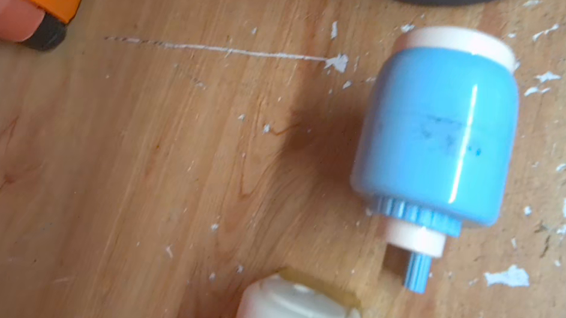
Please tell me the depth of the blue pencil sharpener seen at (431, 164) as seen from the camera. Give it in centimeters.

14.1

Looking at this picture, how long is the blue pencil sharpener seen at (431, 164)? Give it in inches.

4.5

